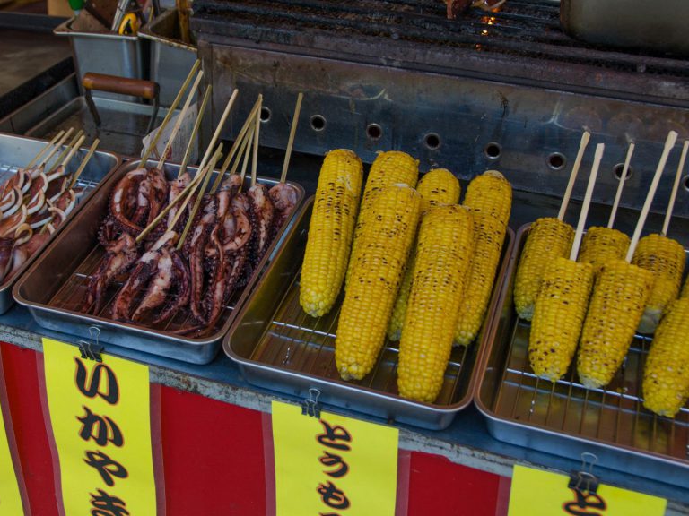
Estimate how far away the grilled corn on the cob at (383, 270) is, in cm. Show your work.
Endpoints: (400, 184), (343, 379)
True size ≈ 16.9 cm
Size in the image = sqrt((400 - 343)^2 + (379 - 184)^2) = 203 px
Focal length ≈ 1180 px
Distance from the camera = focal length * true size / size in the image = 1180 * 16.9 / 203 = 98.2 cm
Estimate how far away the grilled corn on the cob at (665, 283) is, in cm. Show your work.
Endpoints: (665, 236), (642, 333)
True size ≈ 8.6 cm
Size in the image = sqrt((665 - 642)^2 + (333 - 236)^2) = 100 px
Distance from the camera = focal length * true size / size in the image = 1180 * 8.6 / 100 = 101.5 cm
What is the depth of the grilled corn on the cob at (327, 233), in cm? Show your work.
Endpoints: (347, 149), (313, 317)
True size ≈ 15.1 cm
Size in the image = sqrt((347 - 313)^2 + (317 - 149)^2) = 171 px
Distance from the camera = focal length * true size / size in the image = 1180 * 15.1 / 171 = 104.2 cm
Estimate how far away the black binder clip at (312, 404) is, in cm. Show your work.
Endpoints: (312, 387), (312, 417)
True size ≈ 2.4 cm
Size in the image = 417 - 387 = 30 px
Distance from the camera = focal length * true size / size in the image = 1180 * 2.4 / 30 = 94.4 cm
